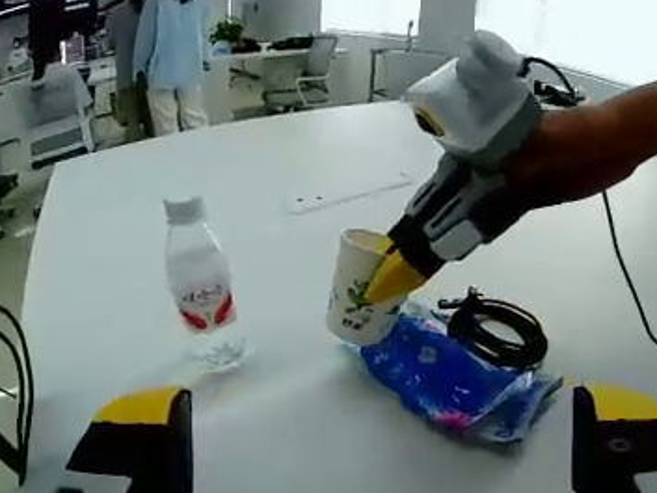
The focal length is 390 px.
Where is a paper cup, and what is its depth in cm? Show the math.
Position in the image: (360, 322)
Edges: (358, 345), (377, 235)
Span in pixels = √((377 − 358)² + (345 − 235)²) = 112 px
Real span ≈ 9.1 cm
Depth = focal length × real span ÷ span in pixels = 390 × 9.1 ÷ 112 = 31.7 cm
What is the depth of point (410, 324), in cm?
35.1
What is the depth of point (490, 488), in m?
0.246
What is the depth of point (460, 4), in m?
2.923
